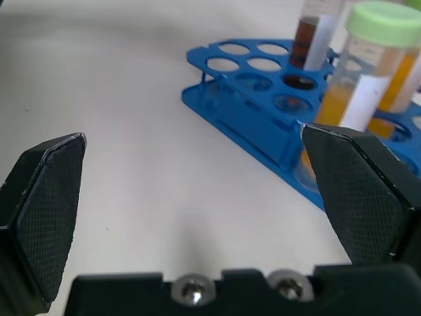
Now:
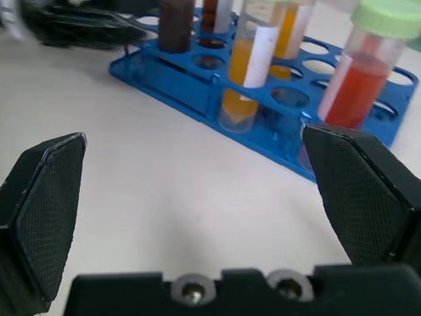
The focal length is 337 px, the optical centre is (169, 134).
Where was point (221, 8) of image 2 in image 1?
[317, 43]
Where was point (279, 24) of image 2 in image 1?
[391, 71]
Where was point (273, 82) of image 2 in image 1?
hidden
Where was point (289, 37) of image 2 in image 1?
[401, 88]
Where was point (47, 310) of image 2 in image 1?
on the gripper
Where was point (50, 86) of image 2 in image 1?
[118, 106]
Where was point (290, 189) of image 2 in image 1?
hidden
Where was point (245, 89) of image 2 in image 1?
hidden
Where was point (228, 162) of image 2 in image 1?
[299, 227]
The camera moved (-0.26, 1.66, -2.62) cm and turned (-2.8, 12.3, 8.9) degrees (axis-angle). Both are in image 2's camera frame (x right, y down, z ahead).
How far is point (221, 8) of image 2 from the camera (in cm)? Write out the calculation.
Match in image 1: (317, 43)
Lens distortion: small
With the camera's turn undone = (317, 43) rotated by (2.8, -12.3, -8.9) degrees = (223, 16)
Shift in y = 16 − 8 = 8 px, too small to triangulate
Depth ≈ 29.7 cm
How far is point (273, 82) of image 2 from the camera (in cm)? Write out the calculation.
Match in image 1: hidden, so can't triangulate
Depth ≈ 24.9 cm
